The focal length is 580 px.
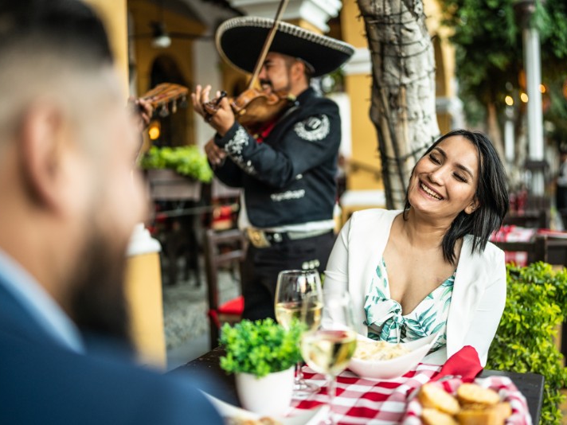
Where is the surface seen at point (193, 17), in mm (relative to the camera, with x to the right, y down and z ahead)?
(-1763, -3835, 11539)

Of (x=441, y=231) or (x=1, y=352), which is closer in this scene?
(x=1, y=352)

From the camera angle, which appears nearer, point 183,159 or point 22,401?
point 22,401

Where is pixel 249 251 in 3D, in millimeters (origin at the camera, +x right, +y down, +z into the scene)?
(-179, 209, 3106)

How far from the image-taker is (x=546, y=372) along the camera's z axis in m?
2.59

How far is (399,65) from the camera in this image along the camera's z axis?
299 centimetres

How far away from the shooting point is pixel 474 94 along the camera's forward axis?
12.7 m

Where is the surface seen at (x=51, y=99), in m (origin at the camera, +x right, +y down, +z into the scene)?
(-0.20, -0.10, 0.51)

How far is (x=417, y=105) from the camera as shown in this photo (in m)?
3.05

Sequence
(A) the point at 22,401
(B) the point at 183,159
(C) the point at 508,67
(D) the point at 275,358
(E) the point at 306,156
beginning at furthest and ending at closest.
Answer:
(C) the point at 508,67 > (B) the point at 183,159 > (E) the point at 306,156 > (D) the point at 275,358 > (A) the point at 22,401

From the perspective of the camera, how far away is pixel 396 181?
124 inches

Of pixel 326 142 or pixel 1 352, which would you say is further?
pixel 326 142

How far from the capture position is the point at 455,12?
9406 mm

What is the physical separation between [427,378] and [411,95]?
1866 millimetres

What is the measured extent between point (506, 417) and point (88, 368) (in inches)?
37.1

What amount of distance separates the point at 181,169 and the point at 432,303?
196 inches

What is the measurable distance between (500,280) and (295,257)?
116cm

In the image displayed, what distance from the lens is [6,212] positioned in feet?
1.63

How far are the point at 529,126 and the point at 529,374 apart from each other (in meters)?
7.97

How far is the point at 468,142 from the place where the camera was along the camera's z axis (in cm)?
220

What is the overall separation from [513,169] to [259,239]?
15.2 meters

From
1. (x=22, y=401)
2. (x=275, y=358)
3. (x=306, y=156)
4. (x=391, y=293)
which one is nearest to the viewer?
(x=22, y=401)

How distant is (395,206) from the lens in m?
3.20
